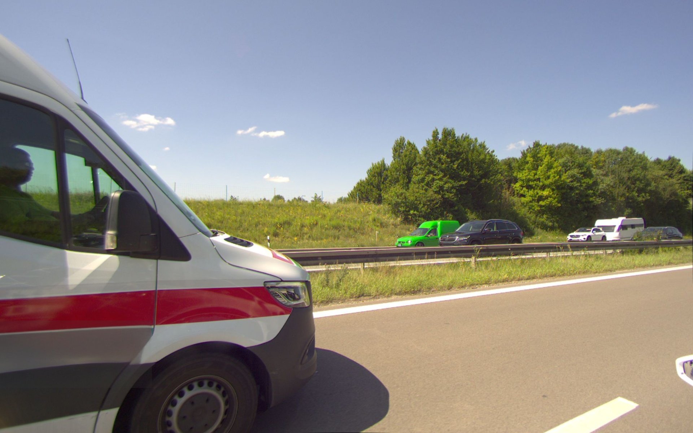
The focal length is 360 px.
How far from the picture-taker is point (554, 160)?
5099 centimetres

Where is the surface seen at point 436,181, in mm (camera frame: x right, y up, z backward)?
(9891, 4133, -40393)

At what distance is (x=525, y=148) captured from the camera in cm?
5599

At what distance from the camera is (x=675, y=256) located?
1471cm

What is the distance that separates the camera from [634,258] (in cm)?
1298

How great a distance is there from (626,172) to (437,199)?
41266mm

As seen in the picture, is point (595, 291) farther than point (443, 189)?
No

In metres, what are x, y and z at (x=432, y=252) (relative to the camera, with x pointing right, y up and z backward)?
(2.23, -0.85, -9.49)

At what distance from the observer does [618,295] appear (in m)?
7.21

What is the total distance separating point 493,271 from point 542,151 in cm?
5066

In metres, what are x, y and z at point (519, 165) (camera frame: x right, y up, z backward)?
(26.69, 8.03, -55.57)

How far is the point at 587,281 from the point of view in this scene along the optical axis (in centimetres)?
878

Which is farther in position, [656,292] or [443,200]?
[443,200]

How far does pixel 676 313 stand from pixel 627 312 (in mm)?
860

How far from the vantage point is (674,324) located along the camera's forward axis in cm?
522

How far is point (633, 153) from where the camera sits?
6016cm

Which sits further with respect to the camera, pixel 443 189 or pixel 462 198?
pixel 462 198

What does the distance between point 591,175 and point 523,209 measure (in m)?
15.1

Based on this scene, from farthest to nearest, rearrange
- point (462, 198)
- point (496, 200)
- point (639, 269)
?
point (496, 200), point (462, 198), point (639, 269)

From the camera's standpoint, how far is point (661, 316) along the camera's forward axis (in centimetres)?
564

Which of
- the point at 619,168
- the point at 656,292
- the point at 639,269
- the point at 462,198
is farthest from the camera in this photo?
the point at 619,168

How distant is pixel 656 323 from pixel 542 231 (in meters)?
47.9

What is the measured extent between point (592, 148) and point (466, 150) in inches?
1416
